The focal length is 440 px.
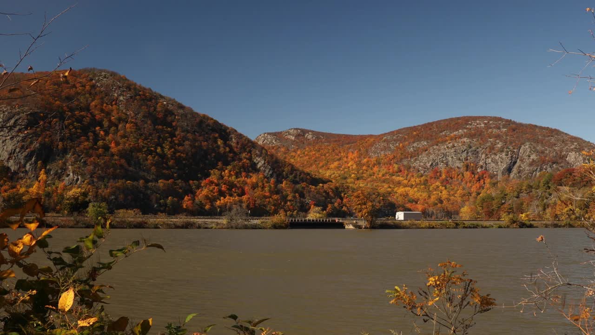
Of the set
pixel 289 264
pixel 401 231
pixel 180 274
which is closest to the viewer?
pixel 180 274

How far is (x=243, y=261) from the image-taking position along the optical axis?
28.2 metres

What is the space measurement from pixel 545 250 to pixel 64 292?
4535 centimetres

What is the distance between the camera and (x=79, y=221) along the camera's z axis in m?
62.0

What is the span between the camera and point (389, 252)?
3600 centimetres

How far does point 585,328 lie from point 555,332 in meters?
1.07

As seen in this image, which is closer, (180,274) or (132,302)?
(132,302)

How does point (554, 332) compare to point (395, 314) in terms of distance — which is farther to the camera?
point (395, 314)

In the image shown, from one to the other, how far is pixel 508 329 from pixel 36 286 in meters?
12.0

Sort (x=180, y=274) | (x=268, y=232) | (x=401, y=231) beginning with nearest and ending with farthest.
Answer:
(x=180, y=274) < (x=268, y=232) < (x=401, y=231)

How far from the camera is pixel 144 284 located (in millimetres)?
18500

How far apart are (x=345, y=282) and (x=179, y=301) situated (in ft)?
26.2

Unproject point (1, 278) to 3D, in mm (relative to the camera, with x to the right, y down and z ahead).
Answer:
(-1870, 698, 2795)

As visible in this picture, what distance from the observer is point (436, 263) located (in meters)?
26.9

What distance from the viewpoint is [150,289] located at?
17.3m

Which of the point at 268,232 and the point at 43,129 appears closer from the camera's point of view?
the point at 43,129

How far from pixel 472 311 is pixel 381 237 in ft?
153

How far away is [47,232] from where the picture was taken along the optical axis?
9.23 feet

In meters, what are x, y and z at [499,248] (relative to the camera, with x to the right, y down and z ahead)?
(18.81, 7.51, 41.19)

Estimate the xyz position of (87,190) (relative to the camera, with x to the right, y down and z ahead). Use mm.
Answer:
(-37170, 4075, 78312)

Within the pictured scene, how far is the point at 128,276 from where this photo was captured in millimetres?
20516

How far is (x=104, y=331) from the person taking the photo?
3.22 m

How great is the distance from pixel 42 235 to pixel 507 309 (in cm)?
1462
